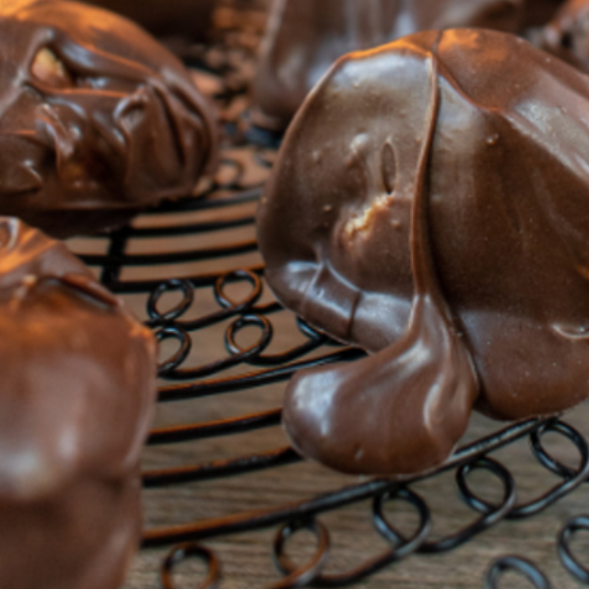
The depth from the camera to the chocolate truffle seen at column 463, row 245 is 0.158 meters.
